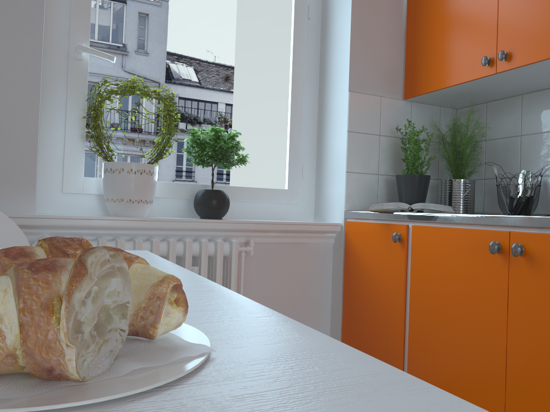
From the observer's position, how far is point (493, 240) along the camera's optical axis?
1.45m

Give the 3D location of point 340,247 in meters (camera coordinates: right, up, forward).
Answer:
(0.37, -0.21, 2.19)

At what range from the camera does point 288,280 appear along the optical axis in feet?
7.06

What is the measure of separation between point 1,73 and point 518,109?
2.12m

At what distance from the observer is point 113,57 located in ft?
6.39

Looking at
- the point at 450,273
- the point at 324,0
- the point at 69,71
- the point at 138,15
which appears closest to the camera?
the point at 450,273

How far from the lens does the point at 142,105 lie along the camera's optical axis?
2.05 m

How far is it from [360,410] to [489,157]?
235cm

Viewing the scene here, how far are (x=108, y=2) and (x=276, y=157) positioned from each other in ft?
3.29

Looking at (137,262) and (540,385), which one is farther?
(540,385)

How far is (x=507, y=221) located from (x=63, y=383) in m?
1.46

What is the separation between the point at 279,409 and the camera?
0.19m

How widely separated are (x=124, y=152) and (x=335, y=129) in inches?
38.5

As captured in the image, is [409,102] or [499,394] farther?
[409,102]

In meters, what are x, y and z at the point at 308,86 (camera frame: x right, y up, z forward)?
(0.24, 0.58, 2.41)

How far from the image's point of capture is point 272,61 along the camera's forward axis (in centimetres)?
231

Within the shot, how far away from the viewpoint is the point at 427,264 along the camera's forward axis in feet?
5.56

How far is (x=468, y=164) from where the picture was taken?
87.8 inches

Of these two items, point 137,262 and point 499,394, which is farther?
point 499,394

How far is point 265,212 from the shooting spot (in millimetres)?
2308

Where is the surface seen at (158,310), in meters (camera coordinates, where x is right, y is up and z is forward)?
(-0.06, -0.06, 0.26)

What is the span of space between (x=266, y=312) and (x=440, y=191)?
224cm

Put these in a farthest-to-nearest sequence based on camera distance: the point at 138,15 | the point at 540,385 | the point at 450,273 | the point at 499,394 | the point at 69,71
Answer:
the point at 138,15, the point at 69,71, the point at 450,273, the point at 499,394, the point at 540,385
